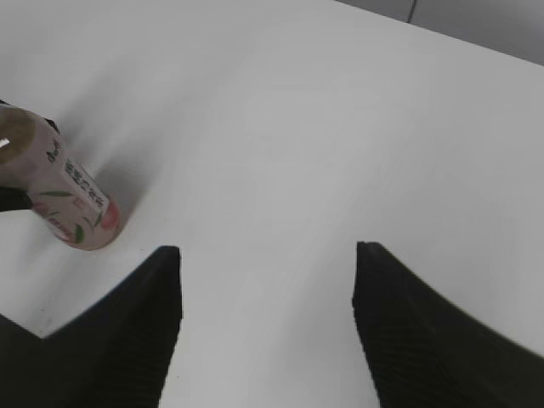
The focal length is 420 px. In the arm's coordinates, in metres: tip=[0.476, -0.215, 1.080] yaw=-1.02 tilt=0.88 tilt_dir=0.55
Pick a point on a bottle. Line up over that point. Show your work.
Bottle: at (72, 195)
Spot straight below the gripper: (268, 357)
Offset right in the picture ≈ -0.163 m
Offset up in the picture ≈ 0.122 m
Picture right, in the arm's axes = (cos(yaw), sin(yaw)) = (cos(-1.02), sin(-1.02)) = (0.523, -0.852)
Picture up, in the arm's axes = (-sin(yaw), cos(yaw)) = (0.852, 0.523)
Move = offset right * picture right + offset up * picture up = -0.163 * (0.523, -0.852) + 0.122 * (0.852, 0.523) = (0.019, 0.203) m
Goal = tip + move = (0.476, -0.215) + (0.019, 0.203) = (0.495, -0.012) m
Distance to move = sqrt(0.019^2 + 0.203^2) = 0.204 m
Lined up to begin with (within 0.02 m)? 0.204 >= 0.02, so no
